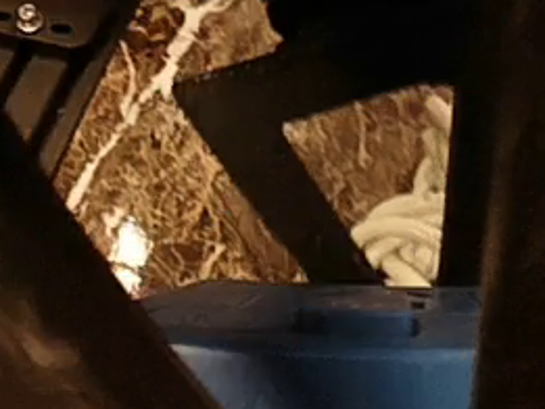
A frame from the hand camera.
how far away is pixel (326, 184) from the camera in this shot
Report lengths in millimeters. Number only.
301

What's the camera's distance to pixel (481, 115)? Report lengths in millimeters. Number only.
128

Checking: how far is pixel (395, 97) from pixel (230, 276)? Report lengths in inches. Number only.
4.5

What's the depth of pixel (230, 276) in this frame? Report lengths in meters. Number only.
0.280

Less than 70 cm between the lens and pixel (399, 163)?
yep

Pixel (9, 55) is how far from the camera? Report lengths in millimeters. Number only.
332

